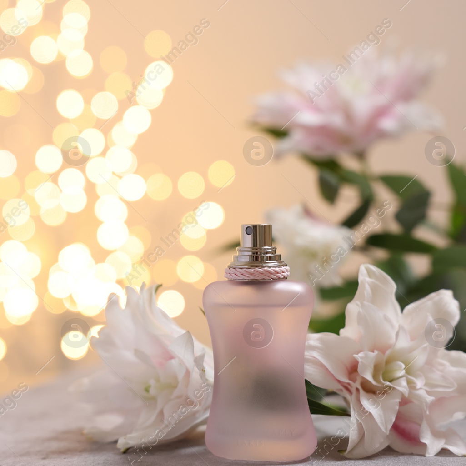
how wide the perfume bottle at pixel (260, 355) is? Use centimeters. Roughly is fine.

5 centimeters

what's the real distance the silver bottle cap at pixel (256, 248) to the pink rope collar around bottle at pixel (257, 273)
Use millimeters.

14 millimeters

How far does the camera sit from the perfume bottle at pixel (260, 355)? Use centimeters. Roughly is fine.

45 centimeters

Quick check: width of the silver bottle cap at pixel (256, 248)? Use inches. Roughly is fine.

1 inch

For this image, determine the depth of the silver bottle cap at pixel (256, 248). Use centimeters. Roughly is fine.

46 centimeters

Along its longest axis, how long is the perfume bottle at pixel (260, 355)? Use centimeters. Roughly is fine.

13 centimeters

